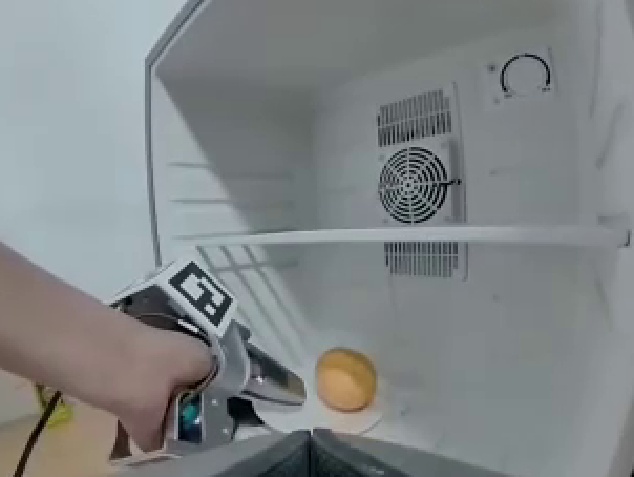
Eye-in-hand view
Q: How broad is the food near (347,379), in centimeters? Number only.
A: 6.9
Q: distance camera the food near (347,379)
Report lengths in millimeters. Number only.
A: 328
